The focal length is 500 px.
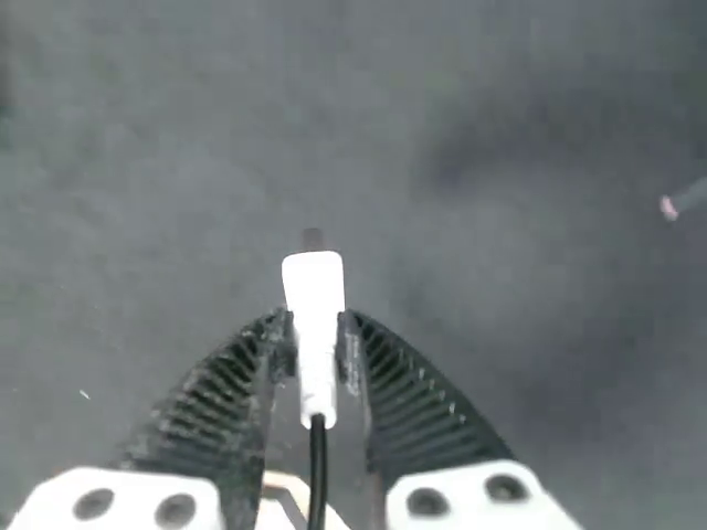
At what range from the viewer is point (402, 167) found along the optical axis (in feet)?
0.582

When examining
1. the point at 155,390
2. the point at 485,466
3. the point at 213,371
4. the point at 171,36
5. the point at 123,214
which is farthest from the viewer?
the point at 155,390

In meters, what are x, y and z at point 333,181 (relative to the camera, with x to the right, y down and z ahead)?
(-0.005, -0.028, 0.181)

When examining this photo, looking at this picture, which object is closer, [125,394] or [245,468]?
[245,468]

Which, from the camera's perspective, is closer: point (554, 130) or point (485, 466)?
point (485, 466)

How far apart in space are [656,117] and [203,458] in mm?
172

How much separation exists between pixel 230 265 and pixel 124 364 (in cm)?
7.3

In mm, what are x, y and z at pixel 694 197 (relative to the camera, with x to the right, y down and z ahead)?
(123, -22, 178)

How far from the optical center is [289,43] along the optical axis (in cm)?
16.1

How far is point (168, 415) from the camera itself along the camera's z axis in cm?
9.2

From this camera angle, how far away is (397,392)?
101mm

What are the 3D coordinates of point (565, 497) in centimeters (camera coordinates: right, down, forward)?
(10.7, 11.7, 24.6)

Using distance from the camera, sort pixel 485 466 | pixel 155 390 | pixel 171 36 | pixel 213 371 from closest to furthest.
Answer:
pixel 485 466, pixel 213 371, pixel 171 36, pixel 155 390

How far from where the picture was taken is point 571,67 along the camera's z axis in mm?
161

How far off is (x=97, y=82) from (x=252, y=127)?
53mm

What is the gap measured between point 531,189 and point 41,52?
17.3 centimetres

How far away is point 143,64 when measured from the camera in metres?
0.166

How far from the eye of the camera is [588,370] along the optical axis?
0.212 m

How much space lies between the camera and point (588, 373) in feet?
0.697

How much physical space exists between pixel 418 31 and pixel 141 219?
0.119 metres

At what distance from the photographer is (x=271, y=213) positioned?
0.614 ft

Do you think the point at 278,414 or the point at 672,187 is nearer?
the point at 672,187

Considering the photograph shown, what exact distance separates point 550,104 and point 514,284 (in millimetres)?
68
